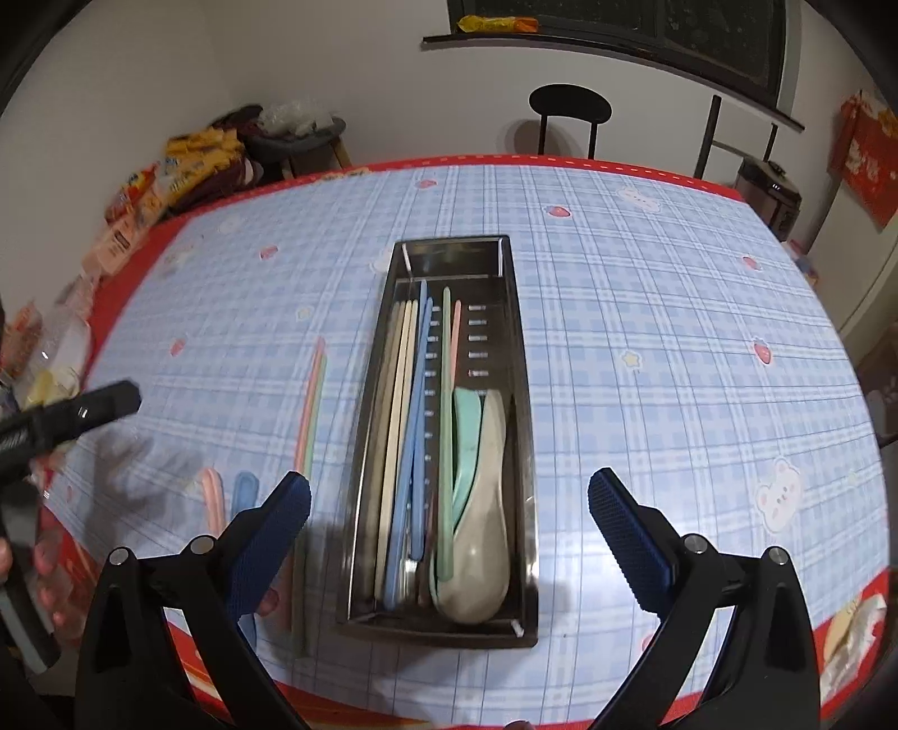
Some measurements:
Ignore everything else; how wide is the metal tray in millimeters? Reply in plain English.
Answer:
Somewhere near 96 mm.
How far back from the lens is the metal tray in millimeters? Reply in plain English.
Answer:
Maybe 296 mm.
